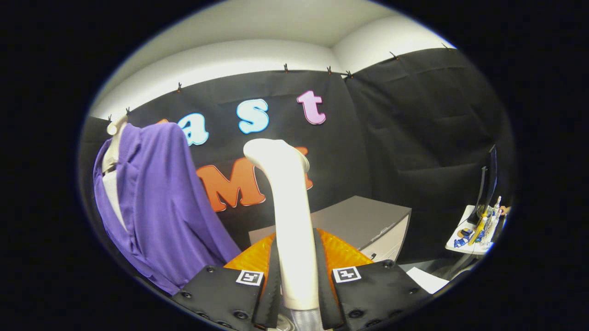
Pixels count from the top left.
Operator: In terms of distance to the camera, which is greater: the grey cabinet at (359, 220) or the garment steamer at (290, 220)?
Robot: The grey cabinet
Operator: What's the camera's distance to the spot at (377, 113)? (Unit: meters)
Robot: 1.010 m
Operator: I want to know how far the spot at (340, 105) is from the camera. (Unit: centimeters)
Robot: 108.2 cm
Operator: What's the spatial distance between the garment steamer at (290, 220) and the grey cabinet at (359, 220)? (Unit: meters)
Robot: 0.440 m
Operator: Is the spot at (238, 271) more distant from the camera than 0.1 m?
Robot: No
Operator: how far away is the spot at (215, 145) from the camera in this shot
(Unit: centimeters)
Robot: 80.7 cm
